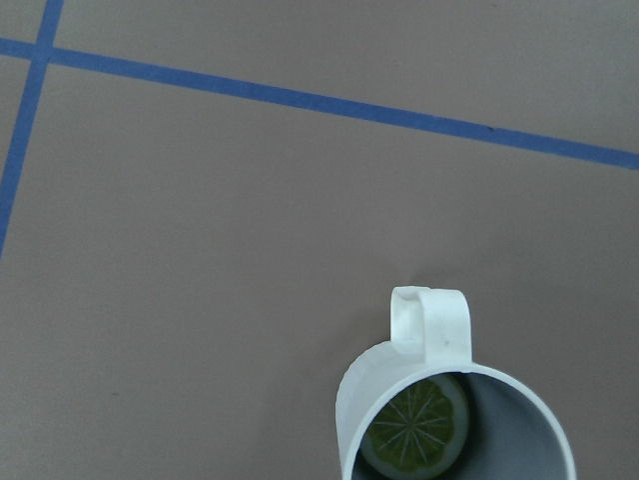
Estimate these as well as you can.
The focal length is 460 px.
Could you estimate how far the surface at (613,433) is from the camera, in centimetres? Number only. 25.8
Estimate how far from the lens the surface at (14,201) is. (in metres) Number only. 0.261
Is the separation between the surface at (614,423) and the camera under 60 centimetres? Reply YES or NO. YES
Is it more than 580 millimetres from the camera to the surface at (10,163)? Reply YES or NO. NO
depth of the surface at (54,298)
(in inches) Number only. 10.1
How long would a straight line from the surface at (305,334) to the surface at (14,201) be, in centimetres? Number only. 18.0
